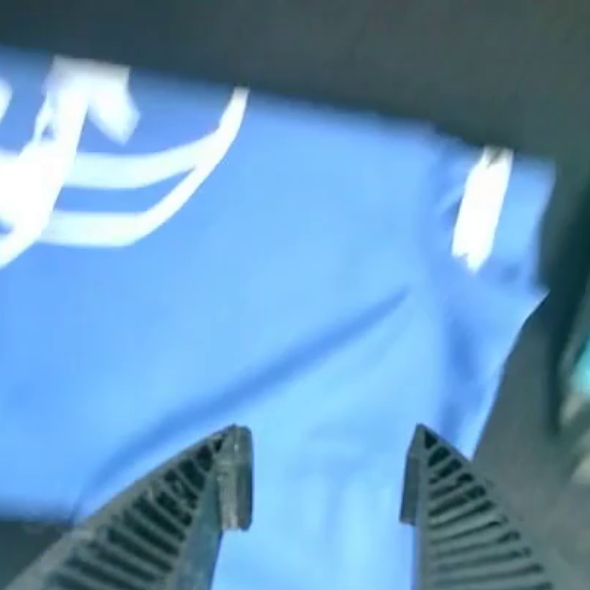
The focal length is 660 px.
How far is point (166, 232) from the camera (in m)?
0.246
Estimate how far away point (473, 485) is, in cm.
11.1
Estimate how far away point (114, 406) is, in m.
0.252
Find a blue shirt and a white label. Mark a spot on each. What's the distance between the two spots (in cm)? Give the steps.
Blue shirt: pixel (81, 267), depth ≈ 24.6 cm
White label: pixel (488, 179), depth ≈ 24.9 cm
Difference across the image ≈ 15.6 cm
Depth difference = 24.9 - 24.6 = 0.3 cm
Distance = √(difference across the image² + depth difference²) = √(15.6² + 0.3²) = 15.6 cm
